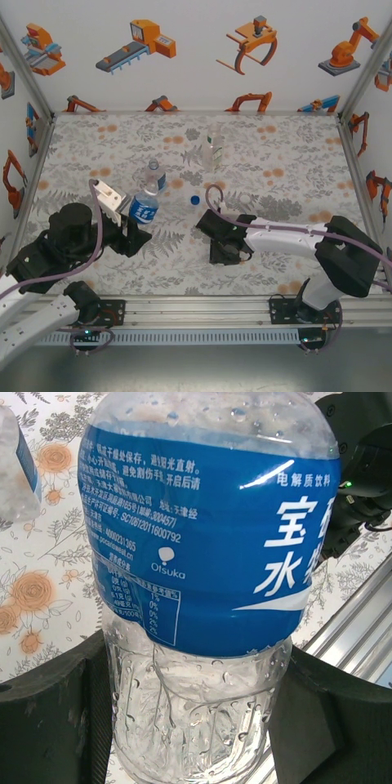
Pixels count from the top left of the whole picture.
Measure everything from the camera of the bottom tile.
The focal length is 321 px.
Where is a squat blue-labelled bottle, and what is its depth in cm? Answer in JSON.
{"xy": [202, 531], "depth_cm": 6.0}
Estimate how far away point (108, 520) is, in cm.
7.0
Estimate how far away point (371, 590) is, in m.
0.426
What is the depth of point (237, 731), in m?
0.097
